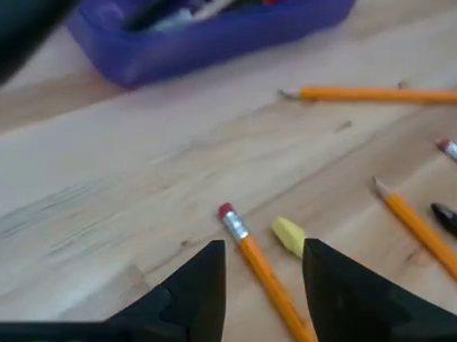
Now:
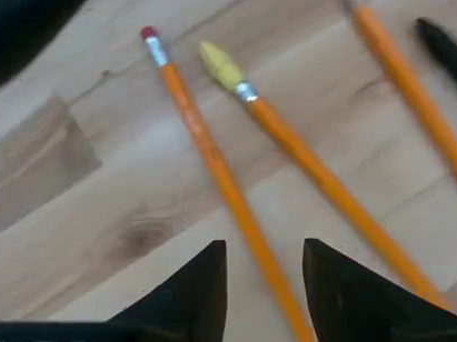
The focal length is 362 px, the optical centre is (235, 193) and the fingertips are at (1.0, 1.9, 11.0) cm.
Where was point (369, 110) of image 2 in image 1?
[418, 275]
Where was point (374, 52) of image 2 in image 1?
[407, 228]
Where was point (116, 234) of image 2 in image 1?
out of view
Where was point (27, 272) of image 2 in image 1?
out of view
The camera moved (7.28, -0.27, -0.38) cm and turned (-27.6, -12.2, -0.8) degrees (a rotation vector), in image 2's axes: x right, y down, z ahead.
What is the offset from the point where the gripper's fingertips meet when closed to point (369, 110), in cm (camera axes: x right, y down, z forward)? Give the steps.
Same point in image 1: (418, 275)
Lens distortion: small
Without the rotation = (418, 275) rotated by (27.6, 12.2, 0.8) degrees = (531, 99)
Shift in x = 531 - 369 = 162 px
Pixels from centre = 531 - 235 = 296 px
Depth = (focal length · move right - pixels from centre · move ahead) / shift = (362 · 7.28 - 296 · (-0.38)) / 162 = (2635.36 - (-112.48)) / 162 = 2747.84 / 162 = 17.0 cm
Right of the camera = (x - centre x) · depth / focal length = (369 - 235) · 17.0 / 362 = 6.3 cm
Down from the camera = (y - centre y) · depth / focal length = (110 - 193) · 17.0 / 362 = -3.9 cm
From the fingertips = (right, down, depth) - fingertips = (6.3, -3.9, 17.0) - (1.0, 1.9, 11.0) = (5.3, -5.8, 6.0) cm
Between the fingers? no
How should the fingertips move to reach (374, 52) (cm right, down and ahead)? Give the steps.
Same point in image 1: (407, 228)
Lens distortion: small
Without the rotation = (407, 228) rotated by (27.6, 12.2, 0.8) degrees = (535, 41)
Shift in x = 535 - 374 = 161 px
Pixels from centre = 535 - 235 = 300 px
Depth = (focal length · move right - pixels from centre · move ahead) / shift = (362 · 7.28 - 300 · (-0.38)) / 161 = (2635.36 - (-114)) / 161 = 2749.36 / 161 = 17.1 cm
Right of the camera = (x - centre x) · depth / focal length = (374 - 235) · 17.1 / 362 = 6.6 cm
Down from the camera = (y - centre y) · depth / focal length = (52 - 193) · 17.1 / 362 = -6.7 cm
From the fingertips = (right, down, depth) - fingertips = (6.6, -6.7, 17.1) - (1.0, 1.9, 11.0) = (5.6, -8.6, 6.1) cm
Between the fingers? no
